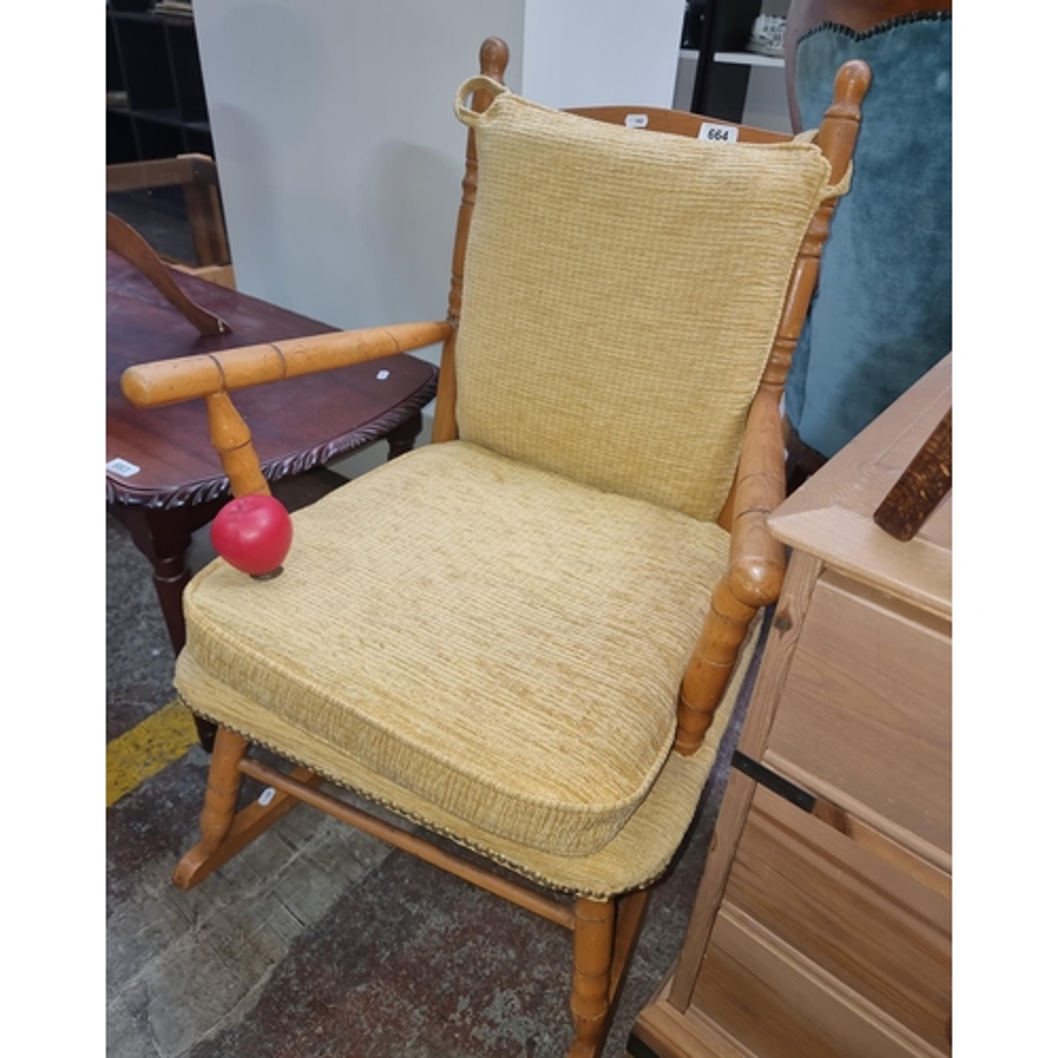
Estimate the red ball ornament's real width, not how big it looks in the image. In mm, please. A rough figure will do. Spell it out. Seventy-two millimetres.
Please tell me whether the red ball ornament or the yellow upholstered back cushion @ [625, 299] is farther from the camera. The yellow upholstered back cushion.
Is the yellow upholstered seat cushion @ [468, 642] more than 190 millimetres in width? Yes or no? Yes.
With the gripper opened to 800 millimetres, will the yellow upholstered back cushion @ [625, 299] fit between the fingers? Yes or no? Yes.
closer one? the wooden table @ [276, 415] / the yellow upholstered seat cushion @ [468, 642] The yellow upholstered seat cushion.
